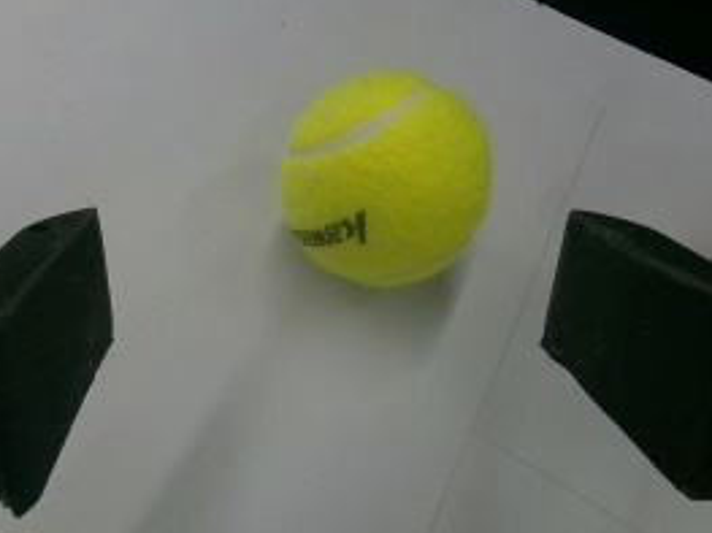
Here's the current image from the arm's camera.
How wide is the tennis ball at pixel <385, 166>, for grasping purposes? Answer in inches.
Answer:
2.4 in
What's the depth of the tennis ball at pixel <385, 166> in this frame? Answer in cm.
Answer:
15.8 cm
